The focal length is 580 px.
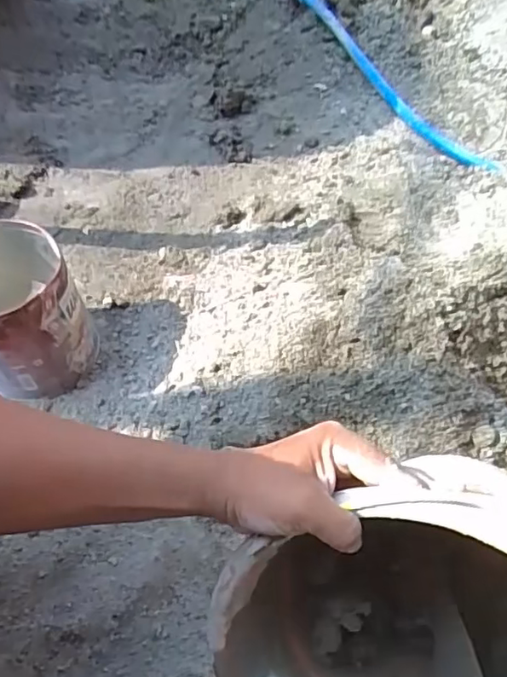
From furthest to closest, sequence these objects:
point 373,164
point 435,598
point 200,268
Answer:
point 373,164, point 200,268, point 435,598

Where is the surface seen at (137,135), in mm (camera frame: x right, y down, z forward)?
(-200, -343, 1062)

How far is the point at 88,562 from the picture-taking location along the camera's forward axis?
59.2 centimetres

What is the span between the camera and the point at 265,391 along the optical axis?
63.9 cm

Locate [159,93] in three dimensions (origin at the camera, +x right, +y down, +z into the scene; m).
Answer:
(-0.169, -0.436, 1.122)

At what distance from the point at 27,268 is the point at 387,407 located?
1.529 feet

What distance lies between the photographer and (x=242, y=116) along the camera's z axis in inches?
42.03

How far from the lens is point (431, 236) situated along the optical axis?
2.571ft

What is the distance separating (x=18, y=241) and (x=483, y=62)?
83.7cm

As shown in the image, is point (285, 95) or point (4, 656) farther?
point (285, 95)

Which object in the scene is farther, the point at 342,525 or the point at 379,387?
the point at 379,387

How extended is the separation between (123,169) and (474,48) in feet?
2.12

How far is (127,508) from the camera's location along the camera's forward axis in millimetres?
342

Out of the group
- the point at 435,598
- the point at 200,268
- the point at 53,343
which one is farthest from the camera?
the point at 200,268

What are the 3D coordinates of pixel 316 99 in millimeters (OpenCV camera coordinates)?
(112, -408, 1071)

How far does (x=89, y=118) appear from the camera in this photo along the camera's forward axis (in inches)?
43.44

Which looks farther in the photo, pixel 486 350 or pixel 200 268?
pixel 200 268

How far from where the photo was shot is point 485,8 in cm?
111.4

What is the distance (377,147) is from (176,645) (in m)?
0.80

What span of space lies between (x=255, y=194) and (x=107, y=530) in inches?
21.82

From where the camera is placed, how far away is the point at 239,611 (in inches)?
16.41

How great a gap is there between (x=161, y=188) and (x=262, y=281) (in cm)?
30.7

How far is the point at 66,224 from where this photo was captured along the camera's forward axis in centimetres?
93.4
